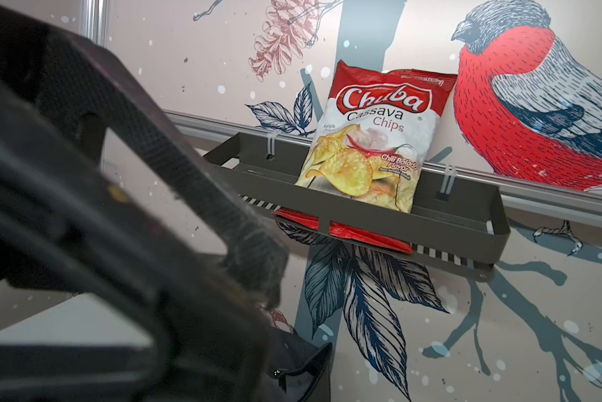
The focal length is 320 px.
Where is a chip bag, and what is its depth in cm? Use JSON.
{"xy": [382, 113], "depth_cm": 45.5}
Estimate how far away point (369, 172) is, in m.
0.419
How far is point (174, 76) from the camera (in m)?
0.681
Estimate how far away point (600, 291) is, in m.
0.462
